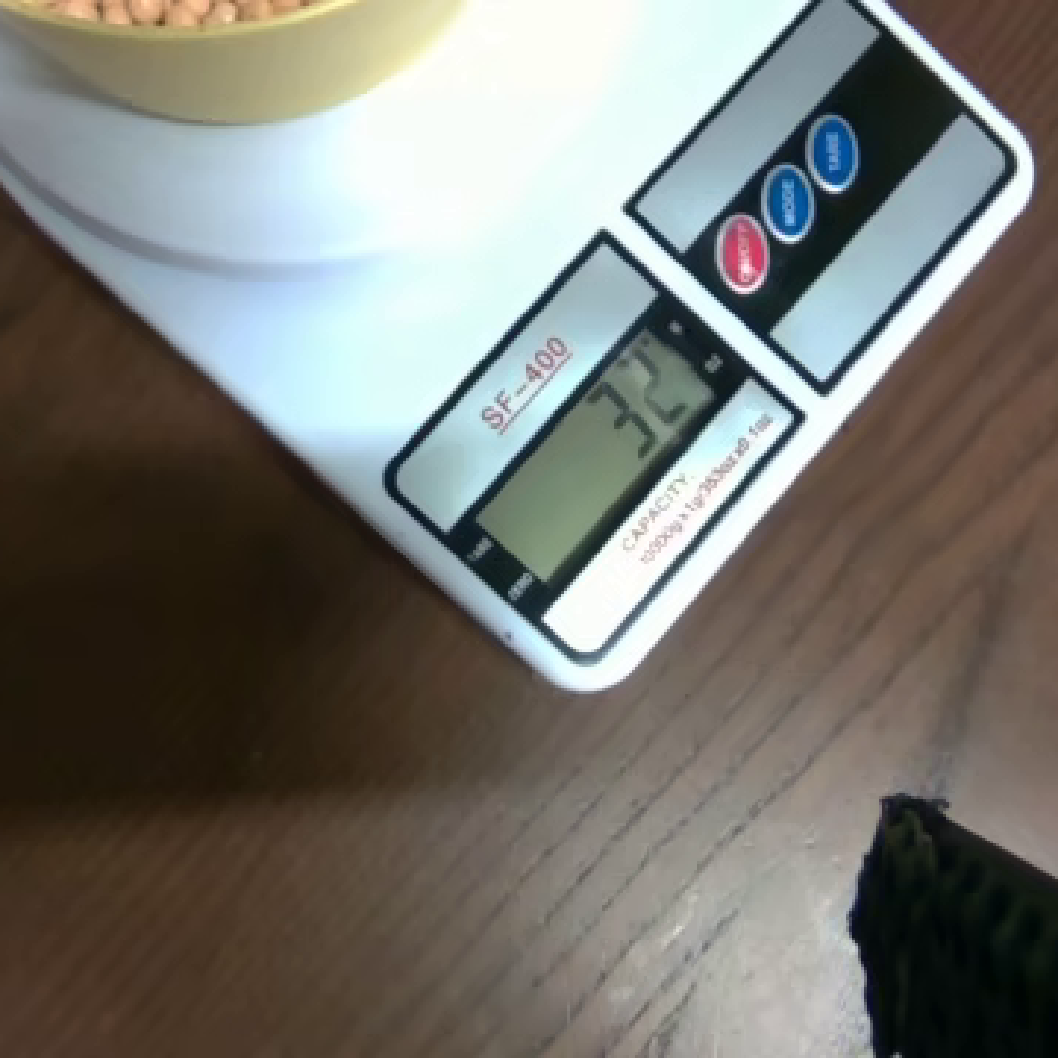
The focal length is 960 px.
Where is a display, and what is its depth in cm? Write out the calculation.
Position in the image: (627, 427)
Opposite edges: (510, 549), (686, 363)
Apparent size = sqrt((686 - 510)^2 + (549 - 363)^2) = 256 px
Actual size ≈ 5.1 cm
Depth = focal length * actual size / apparent size = 960 * 5.1 / 256 = 19.1 cm
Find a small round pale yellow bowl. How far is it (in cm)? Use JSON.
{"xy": [248, 72], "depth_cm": 14.3}
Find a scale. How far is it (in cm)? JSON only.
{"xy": [553, 280], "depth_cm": 18.8}
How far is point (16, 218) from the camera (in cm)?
21.3
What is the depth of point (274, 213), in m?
0.174
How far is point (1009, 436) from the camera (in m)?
0.205
